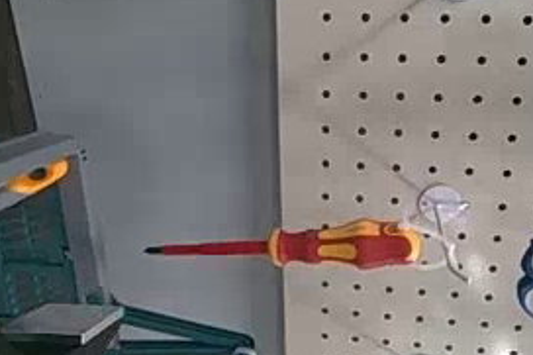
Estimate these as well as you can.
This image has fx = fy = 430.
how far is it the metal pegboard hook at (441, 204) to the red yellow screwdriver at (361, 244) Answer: 104 mm.
